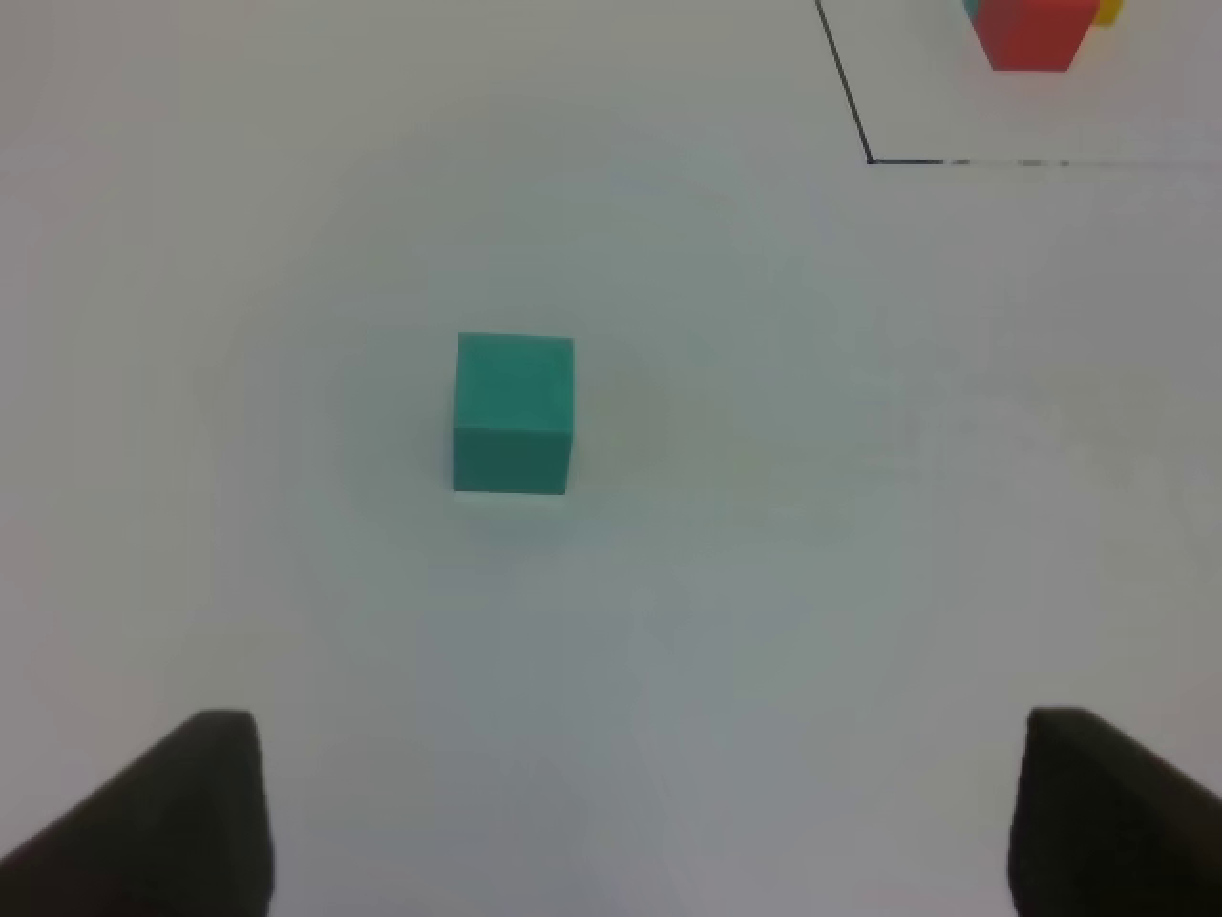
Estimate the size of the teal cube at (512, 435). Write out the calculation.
Real span ≈ 5.3 cm
Edge pixels: (510, 492), (517, 337)
Span in pixels = sqrt((517 - 510)^2 + (492 - 337)^2) = 155 px
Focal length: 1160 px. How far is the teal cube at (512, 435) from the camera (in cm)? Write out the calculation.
Distance = focal length * real span / span in pixels = 1160 * 5.3 / 155 = 39.7 cm
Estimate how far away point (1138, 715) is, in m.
0.369
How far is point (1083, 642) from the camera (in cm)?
38.3
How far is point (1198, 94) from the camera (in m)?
0.561
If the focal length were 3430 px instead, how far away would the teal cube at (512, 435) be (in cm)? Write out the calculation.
Distance = focal length * real span / span in pixels = 3430 * 5.3 / 155 = 117.3 cm
